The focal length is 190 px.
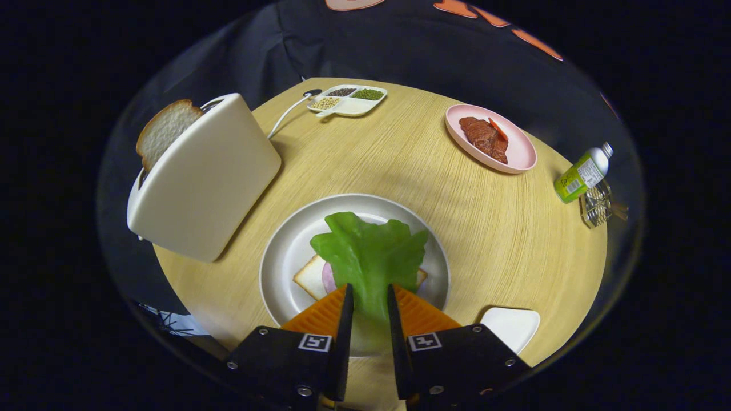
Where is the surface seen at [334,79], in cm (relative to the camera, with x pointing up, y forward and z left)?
(50.4, 45.6, 11.8)

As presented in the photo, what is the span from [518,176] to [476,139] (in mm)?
111

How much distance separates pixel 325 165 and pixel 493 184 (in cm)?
26.8

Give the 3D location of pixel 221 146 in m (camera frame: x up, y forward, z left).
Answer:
(0.080, 0.139, 0.158)

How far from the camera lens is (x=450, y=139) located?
29.4 cm

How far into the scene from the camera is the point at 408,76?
17.70 inches

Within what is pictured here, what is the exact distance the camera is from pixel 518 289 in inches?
6.88

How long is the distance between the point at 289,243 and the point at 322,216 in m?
0.06

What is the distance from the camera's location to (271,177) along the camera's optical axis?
0.24 meters

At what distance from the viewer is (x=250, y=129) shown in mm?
165

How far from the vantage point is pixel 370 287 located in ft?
0.47

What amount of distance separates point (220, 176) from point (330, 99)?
326 millimetres

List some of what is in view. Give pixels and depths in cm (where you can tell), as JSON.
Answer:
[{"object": "white round plate", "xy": [285, 251], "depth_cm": 20.6}, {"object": "bread slice", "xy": [163, 131]}, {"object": "leafy greens", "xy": [369, 251], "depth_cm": 16.0}, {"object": "white toaster", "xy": [203, 182]}, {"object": "round wooden table", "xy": [400, 165], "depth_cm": 27.0}, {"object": "wire holder", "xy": [597, 209]}]

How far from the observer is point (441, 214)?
0.23m

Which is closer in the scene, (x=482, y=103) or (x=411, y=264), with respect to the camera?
(x=411, y=264)

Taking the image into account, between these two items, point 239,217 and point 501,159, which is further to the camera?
point 501,159

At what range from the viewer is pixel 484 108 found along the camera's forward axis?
30.8 cm

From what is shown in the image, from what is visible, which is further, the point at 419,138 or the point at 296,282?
the point at 419,138
